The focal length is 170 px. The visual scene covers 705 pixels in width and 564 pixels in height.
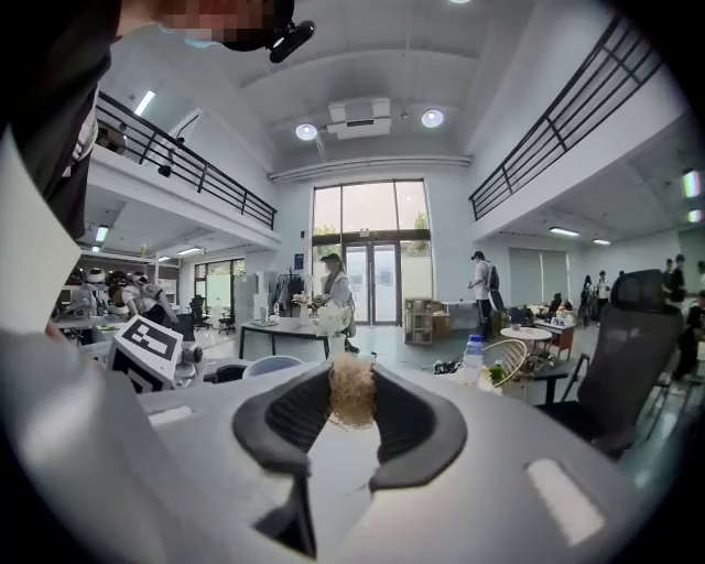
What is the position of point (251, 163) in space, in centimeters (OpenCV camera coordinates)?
(-287.4, -332.9, 363.9)

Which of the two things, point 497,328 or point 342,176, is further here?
point 342,176

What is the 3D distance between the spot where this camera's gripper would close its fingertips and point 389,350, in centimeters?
303.1

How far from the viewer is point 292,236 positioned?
15.627 feet

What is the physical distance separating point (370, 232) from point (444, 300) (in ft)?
8.95

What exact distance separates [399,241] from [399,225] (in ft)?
1.61

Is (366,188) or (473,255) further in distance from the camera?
(366,188)

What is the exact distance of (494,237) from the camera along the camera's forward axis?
12.476ft

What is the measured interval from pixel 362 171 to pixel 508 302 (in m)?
5.75

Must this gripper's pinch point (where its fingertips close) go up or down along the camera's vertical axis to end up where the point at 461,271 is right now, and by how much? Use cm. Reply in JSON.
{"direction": "up", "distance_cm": 32.8}

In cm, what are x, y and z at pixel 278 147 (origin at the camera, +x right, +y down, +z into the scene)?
(-243.2, -432.9, 417.9)

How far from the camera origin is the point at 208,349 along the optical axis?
8.978 feet

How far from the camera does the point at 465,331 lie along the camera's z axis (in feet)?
11.25

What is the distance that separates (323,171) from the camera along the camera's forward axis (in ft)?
14.19

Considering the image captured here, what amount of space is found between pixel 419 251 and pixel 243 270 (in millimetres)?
5603

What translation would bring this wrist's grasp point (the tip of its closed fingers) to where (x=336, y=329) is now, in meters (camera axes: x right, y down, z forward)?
(-0.047, 0.094, 0.388)

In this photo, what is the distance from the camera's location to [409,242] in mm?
4489

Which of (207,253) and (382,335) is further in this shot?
(207,253)

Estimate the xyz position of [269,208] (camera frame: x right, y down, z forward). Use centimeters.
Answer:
(-259.9, -224.8, 453.5)

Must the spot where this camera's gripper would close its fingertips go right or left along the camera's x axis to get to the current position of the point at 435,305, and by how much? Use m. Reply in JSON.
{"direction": "right", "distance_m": 1.956}

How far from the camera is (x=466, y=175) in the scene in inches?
156.42

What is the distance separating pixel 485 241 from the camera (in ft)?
12.64

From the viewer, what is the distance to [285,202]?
4.84 metres

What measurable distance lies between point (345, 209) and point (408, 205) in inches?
73.85

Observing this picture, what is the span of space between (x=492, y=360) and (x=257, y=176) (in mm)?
6753
